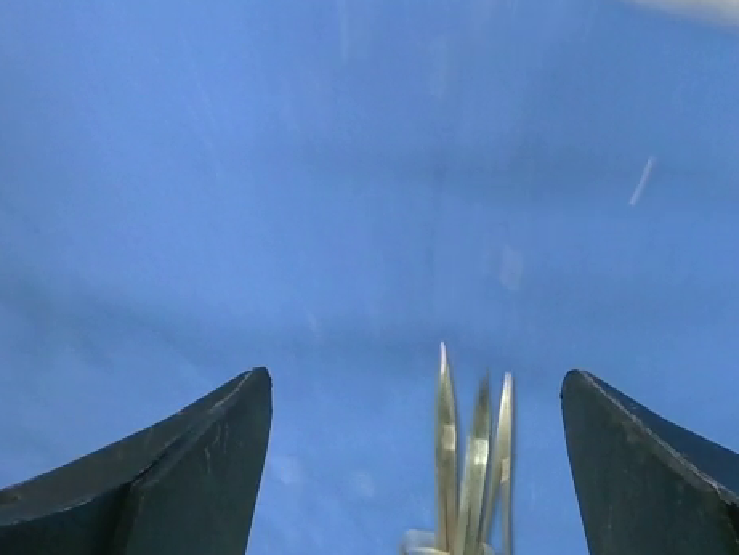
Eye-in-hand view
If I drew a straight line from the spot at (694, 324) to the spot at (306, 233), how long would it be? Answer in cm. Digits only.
16
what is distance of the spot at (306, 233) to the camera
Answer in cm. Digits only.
27
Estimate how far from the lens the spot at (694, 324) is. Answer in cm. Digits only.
23
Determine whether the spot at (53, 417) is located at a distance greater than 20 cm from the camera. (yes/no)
Yes.
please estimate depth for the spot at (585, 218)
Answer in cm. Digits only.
23
